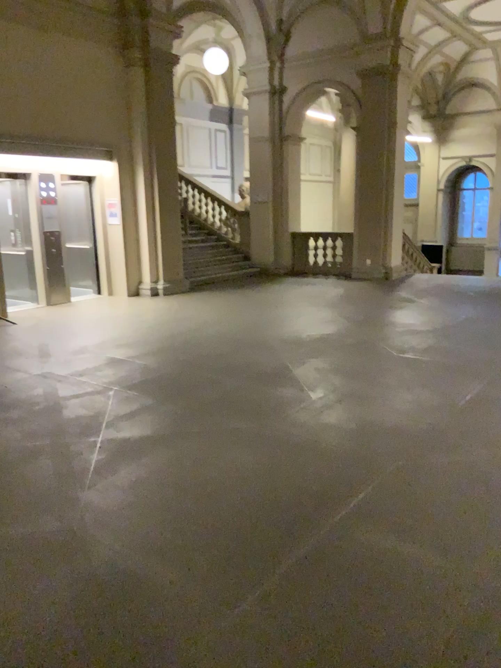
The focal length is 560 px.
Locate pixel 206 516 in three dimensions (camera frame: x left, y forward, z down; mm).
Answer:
(222, 2861, 976)

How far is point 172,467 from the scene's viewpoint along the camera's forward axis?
3412 millimetres

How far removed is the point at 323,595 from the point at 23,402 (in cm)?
320

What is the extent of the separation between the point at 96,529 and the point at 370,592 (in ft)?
4.40

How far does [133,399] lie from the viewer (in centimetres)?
461

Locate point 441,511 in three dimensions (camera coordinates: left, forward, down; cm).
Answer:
(-98, 285, 94)

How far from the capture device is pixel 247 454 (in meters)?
3.58

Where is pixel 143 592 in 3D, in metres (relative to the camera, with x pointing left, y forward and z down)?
(0.44, 2.30, 1.09)

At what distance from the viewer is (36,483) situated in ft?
10.6

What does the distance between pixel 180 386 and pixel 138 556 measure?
2.45 meters

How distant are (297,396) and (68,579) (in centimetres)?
258

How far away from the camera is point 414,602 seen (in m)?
2.19

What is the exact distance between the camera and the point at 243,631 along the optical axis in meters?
2.06

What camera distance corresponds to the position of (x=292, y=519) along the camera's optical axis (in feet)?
9.25

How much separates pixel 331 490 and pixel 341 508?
201mm

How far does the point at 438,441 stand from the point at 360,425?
551 mm

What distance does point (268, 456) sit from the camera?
3.54 meters

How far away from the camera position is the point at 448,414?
4.17m
